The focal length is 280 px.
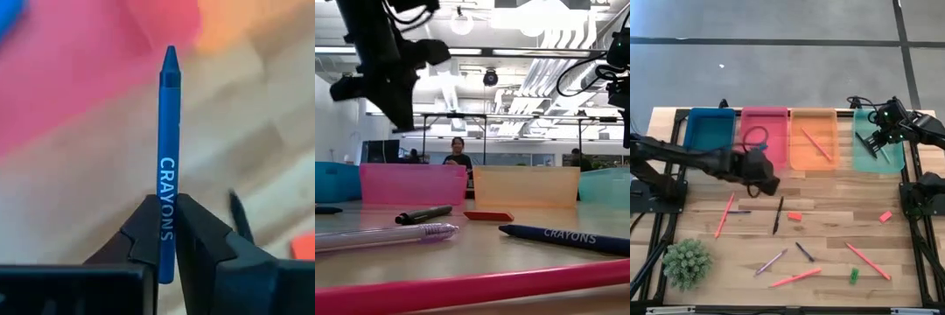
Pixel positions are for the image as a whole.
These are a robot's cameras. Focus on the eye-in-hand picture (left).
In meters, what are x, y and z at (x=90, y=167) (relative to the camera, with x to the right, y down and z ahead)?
(-0.051, 0.008, 0.213)

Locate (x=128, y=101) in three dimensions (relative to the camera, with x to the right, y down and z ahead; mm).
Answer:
(-23, -44, 223)

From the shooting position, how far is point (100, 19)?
22.4cm

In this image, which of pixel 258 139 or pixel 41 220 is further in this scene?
pixel 258 139

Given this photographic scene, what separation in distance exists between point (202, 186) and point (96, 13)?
0.16 m

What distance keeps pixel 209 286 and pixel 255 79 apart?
21.9cm

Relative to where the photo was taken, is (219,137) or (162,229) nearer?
(162,229)

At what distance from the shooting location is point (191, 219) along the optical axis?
8.3 cm

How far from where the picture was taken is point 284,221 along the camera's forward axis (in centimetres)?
24.1

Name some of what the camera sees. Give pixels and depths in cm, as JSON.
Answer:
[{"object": "blue wax crayon", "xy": [167, 150], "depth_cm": 9.6}]

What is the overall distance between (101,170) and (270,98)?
15.6cm

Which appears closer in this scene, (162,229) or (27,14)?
(162,229)

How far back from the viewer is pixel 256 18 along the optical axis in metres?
0.25

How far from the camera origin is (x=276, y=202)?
0.24m

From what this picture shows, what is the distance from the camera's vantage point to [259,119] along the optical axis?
9.65 inches

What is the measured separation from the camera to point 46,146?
0.21 metres

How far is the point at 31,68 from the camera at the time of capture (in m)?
0.21

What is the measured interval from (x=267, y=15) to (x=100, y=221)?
0.747 ft
